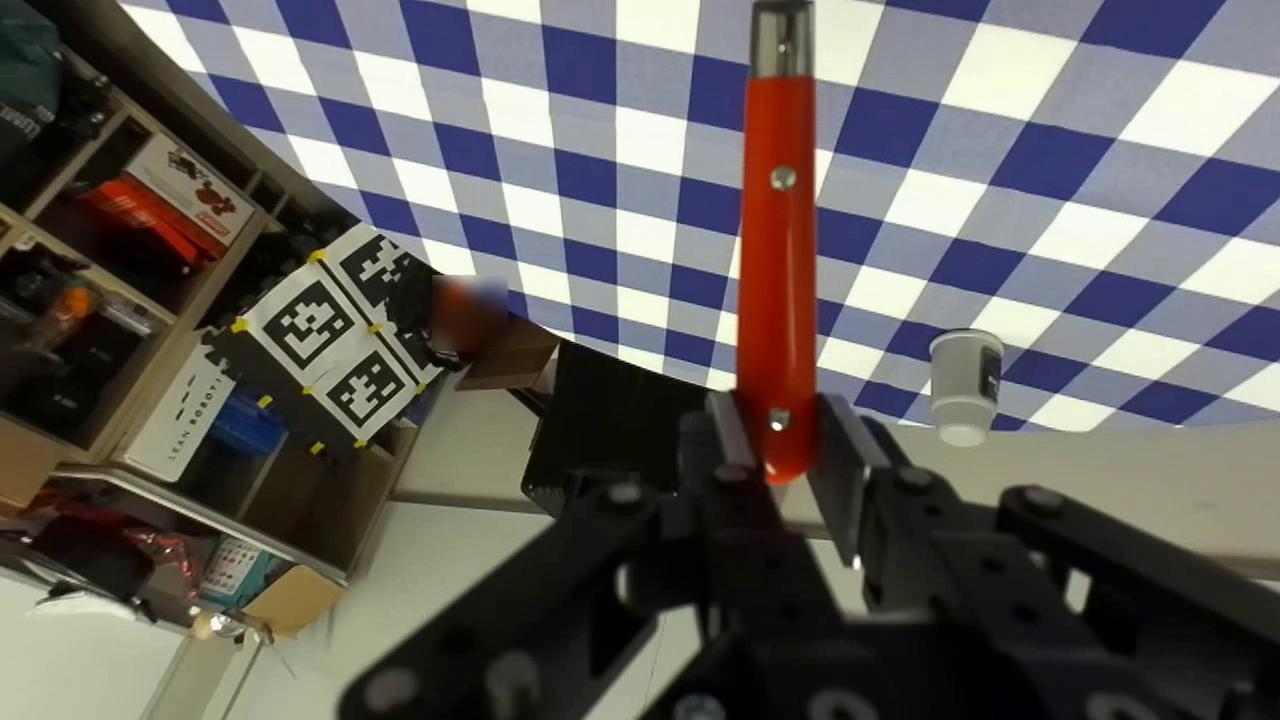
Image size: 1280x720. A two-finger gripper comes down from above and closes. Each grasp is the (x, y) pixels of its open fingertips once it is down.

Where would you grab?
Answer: [[922, 393], [1014, 387]]

